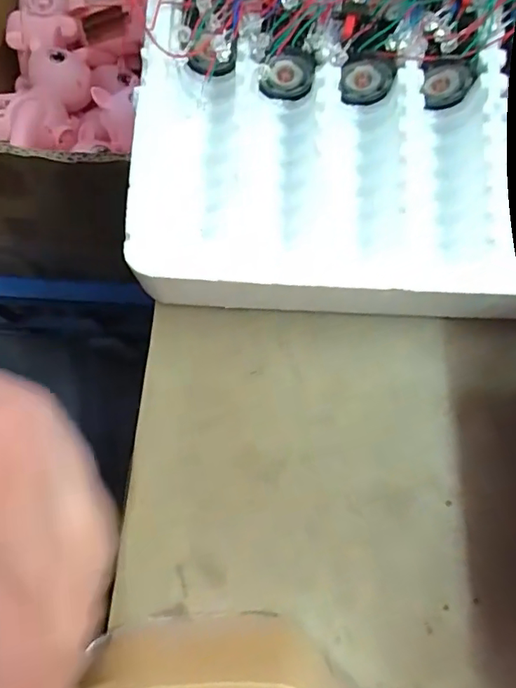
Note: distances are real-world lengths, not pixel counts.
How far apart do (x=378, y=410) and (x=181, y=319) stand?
0.091 metres

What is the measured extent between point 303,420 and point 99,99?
1.437 ft

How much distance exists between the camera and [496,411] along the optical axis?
21.5cm

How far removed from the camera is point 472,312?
8.24 inches

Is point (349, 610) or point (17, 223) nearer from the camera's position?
point (349, 610)

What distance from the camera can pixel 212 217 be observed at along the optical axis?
0.222 metres

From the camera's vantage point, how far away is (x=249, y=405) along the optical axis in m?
0.216

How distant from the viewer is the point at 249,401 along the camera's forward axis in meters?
0.216

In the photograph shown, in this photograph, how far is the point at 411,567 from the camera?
204 mm

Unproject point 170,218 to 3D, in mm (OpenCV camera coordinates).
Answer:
(-35, -49, 204)

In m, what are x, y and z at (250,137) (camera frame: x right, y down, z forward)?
(-0.003, -0.088, 0.222)

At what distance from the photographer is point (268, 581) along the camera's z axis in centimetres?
20.3

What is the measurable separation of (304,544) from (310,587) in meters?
0.016

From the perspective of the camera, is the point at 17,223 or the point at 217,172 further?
the point at 17,223

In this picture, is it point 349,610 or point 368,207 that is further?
point 368,207

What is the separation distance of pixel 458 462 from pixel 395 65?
16.4 centimetres

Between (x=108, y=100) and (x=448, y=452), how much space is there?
18.50 inches

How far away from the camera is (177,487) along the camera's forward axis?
0.692 ft

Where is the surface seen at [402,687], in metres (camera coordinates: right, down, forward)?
(0.055, 0.130, 0.195)

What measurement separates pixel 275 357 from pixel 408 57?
0.133 metres

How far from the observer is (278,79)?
0.727 ft
